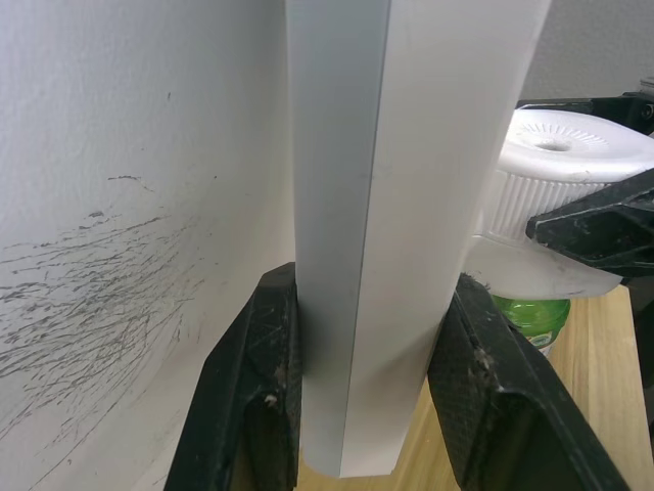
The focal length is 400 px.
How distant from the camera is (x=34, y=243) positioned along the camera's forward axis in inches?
2.85

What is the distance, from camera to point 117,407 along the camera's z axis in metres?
0.110

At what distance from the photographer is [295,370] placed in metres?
0.069

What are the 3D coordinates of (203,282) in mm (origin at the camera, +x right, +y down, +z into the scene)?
(-39, 12, 126)

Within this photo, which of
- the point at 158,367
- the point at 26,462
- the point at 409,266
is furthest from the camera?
the point at 158,367

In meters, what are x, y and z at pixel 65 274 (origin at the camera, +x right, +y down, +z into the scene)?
(-0.053, 0.006, 0.081)

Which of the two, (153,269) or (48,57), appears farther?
(153,269)

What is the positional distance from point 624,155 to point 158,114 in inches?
4.43

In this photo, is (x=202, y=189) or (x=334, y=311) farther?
(x=202, y=189)

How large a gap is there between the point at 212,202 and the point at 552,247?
90 mm

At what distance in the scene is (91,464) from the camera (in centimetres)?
10.9

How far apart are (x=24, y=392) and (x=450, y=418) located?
85mm

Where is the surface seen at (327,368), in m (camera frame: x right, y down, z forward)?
(0.000, 0.024, 0.078)

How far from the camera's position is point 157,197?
96 mm

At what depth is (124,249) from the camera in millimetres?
93

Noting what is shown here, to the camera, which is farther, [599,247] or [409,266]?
[599,247]

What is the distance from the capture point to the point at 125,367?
108 mm

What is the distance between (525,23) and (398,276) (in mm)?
37

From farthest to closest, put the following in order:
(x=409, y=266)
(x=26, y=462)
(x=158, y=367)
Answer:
1. (x=158, y=367)
2. (x=26, y=462)
3. (x=409, y=266)

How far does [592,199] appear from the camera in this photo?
94mm

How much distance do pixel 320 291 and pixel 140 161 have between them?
5.1 centimetres

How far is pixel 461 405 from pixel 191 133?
3.23 inches

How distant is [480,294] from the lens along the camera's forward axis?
0.243 ft
